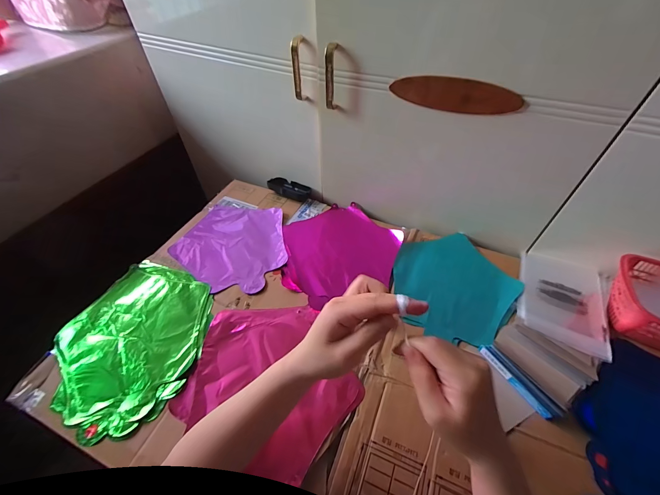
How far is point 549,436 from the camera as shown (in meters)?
0.40

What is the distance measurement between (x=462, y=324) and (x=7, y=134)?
38.14 inches

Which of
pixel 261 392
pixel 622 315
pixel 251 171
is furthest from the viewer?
pixel 251 171

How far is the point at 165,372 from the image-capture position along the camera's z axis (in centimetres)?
46.4

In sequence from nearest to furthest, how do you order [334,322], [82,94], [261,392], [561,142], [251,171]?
[334,322]
[261,392]
[561,142]
[82,94]
[251,171]

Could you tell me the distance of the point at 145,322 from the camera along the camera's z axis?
0.53 metres

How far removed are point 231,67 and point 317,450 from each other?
0.98 metres

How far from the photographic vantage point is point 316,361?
0.26 metres

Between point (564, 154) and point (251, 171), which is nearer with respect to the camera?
point (564, 154)

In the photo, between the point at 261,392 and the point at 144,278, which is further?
the point at 144,278

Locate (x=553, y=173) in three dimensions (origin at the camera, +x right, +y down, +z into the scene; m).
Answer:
(0.438, -0.145, 0.584)

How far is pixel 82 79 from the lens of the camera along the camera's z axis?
74.4 cm

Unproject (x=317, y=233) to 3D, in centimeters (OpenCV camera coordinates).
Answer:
(-2.7, -3.2, 66.4)

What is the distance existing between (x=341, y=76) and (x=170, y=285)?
49.3 centimetres

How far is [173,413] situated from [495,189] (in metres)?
0.72

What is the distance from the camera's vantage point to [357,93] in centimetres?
52.4

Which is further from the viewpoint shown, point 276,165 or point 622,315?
point 276,165

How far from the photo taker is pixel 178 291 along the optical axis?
0.56 metres

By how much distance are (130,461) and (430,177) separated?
0.72m

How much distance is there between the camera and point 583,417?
1.350 feet

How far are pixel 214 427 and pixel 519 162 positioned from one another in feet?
2.25

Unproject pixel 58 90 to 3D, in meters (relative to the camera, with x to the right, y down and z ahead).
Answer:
(-0.633, -0.366, 0.694)

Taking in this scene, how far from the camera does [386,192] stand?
69.8 cm
